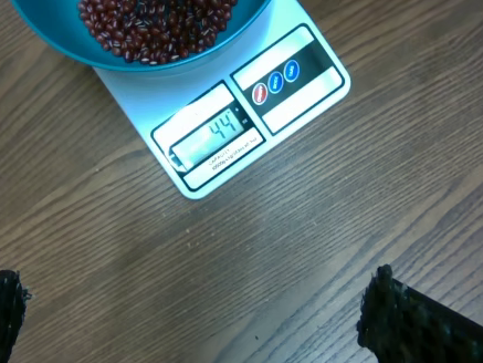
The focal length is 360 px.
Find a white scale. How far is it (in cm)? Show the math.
Position in the image: (216, 109)
Endpoints: (143, 137), (311, 21)
Size in the image = √((311 − 143)² + (137 − 21)²) = 204 px
True size ≈ 15.1 cm
Depth = focal length × true size ÷ size in the image = 360 × 15.1 ÷ 204 = 26.6 cm
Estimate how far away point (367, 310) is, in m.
0.10
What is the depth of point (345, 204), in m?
0.28
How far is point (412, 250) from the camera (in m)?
0.27
